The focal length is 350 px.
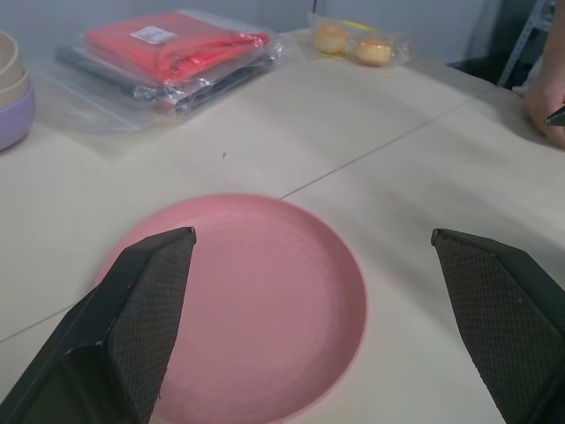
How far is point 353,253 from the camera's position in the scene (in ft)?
0.959

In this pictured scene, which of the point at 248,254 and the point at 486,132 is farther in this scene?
the point at 486,132

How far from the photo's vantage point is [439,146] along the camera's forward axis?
0.478m

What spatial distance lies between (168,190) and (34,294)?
14.6cm

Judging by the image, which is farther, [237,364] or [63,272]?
[63,272]

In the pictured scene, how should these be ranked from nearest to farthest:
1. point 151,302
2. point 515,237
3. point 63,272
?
1. point 151,302
2. point 63,272
3. point 515,237

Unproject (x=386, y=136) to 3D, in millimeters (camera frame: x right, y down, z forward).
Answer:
(142, -107, 482)

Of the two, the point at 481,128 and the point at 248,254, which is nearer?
the point at 248,254

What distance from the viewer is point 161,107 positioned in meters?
0.460

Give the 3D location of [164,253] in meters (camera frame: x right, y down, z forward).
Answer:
(-0.028, 0.009, 0.081)

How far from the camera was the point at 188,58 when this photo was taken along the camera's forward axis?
0.459m

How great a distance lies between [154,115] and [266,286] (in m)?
0.293

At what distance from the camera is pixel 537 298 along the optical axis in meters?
0.065

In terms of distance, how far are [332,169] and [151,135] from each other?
0.220 m

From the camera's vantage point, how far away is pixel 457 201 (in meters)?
0.392

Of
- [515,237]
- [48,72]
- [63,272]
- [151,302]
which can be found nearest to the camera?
[151,302]

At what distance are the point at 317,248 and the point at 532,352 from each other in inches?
9.73

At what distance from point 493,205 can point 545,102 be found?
0.822ft

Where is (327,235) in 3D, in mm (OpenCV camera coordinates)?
(39, 19, 312)

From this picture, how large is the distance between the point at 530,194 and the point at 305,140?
0.281 m

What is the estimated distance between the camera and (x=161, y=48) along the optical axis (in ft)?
1.548

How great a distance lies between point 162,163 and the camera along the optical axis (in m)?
0.384

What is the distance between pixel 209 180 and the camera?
1.225ft
